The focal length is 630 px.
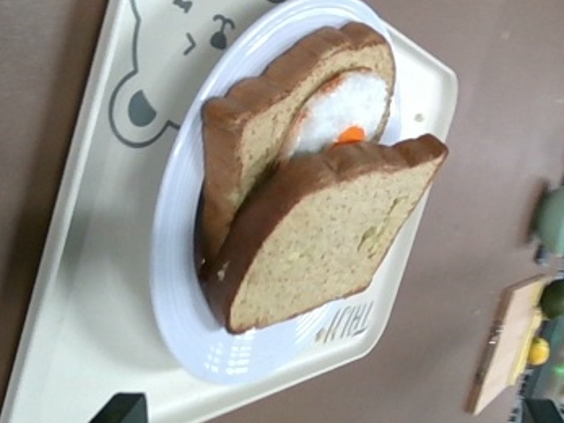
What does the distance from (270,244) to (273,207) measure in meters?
0.018

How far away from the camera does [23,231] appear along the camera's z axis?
26.7 centimetres

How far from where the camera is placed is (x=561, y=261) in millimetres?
1460

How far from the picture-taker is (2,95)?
9.46 inches

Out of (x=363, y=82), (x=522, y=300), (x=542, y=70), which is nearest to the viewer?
(x=363, y=82)

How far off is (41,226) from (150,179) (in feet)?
0.181

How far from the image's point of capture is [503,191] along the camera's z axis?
83.8 centimetres

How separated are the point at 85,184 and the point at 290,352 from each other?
0.231 m

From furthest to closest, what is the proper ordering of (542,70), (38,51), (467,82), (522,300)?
(522,300)
(542,70)
(467,82)
(38,51)

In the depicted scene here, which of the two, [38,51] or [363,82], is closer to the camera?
[38,51]

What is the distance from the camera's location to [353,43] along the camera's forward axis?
0.322 m

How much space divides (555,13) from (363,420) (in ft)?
1.856

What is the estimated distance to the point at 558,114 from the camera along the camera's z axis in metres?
0.968

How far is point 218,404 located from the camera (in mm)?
407

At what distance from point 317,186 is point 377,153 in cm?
5.3

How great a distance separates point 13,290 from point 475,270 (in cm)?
68.5

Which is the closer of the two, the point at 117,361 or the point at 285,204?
the point at 285,204

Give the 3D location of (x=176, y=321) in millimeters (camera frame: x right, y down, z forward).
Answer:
(-47, 50, 302)

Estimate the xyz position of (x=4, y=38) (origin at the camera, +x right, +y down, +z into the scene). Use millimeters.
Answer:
(-96, -61, 234)

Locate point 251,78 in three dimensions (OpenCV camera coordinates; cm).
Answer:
(-1.3, -5.9, 28.5)

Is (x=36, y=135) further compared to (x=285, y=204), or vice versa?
(x=285, y=204)

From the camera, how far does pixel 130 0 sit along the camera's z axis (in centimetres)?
26.6

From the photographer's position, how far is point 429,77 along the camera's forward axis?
51.7 cm
